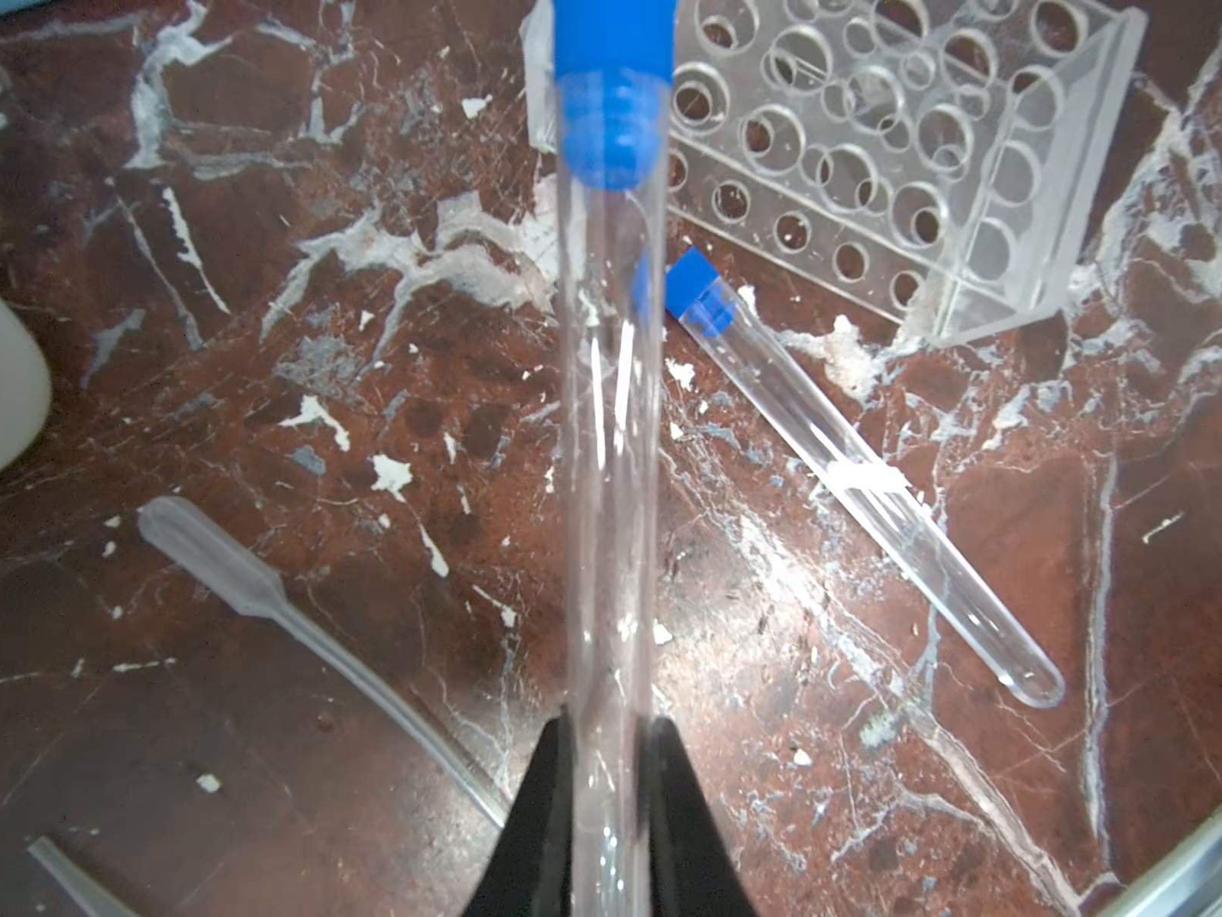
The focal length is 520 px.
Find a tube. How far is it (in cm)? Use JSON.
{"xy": [867, 485], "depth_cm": 15.2}
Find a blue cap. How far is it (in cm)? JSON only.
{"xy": [699, 300], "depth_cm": 13.4}
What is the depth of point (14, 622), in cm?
12.2
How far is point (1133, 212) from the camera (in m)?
0.17
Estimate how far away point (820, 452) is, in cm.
15.0
